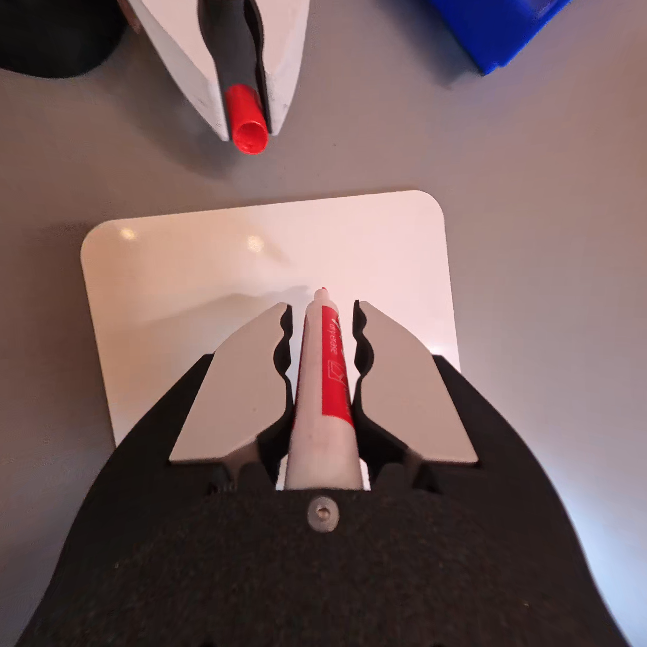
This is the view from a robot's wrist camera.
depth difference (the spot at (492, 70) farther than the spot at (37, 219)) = 31 mm
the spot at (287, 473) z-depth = 62 mm
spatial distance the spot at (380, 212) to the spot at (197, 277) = 127 mm
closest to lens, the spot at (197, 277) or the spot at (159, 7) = the spot at (159, 7)
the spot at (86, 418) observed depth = 166 mm
